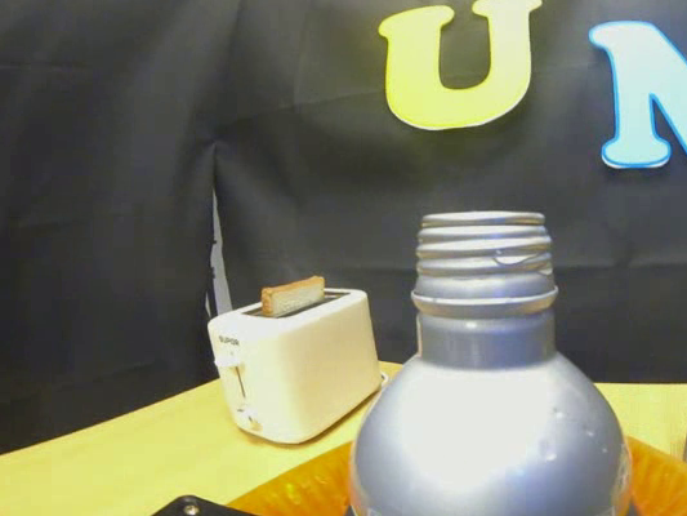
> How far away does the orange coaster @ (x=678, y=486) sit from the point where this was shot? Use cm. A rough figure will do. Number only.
7
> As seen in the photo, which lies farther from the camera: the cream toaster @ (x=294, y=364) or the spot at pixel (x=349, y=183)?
spot at pixel (x=349, y=183)
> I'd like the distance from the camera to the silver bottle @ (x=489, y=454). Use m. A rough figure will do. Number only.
0.07
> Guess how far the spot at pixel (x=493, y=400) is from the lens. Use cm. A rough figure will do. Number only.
7
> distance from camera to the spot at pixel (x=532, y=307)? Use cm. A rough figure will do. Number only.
7
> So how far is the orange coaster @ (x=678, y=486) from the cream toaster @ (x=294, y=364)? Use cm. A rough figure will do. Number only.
40
